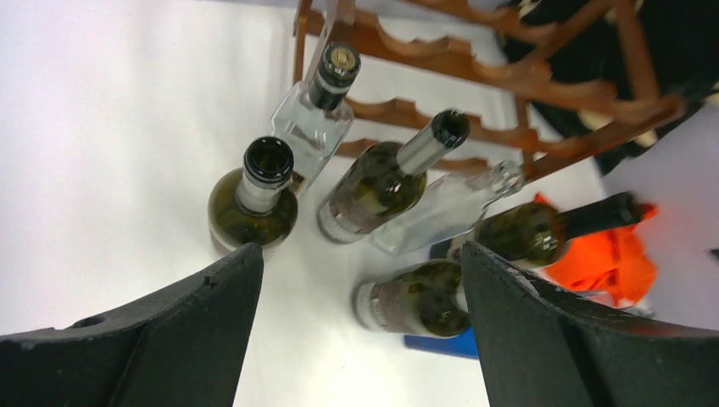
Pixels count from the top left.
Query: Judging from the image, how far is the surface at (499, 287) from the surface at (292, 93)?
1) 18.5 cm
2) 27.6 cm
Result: 2) 27.6 cm
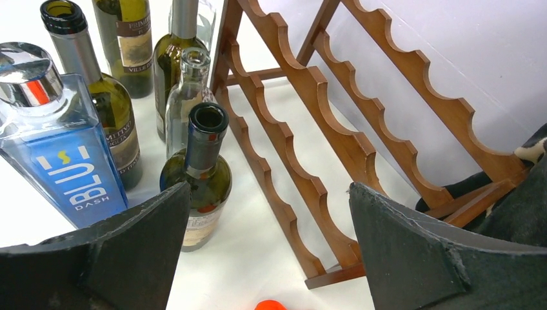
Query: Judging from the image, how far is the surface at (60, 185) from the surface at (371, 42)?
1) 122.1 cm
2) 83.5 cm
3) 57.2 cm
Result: 3) 57.2 cm
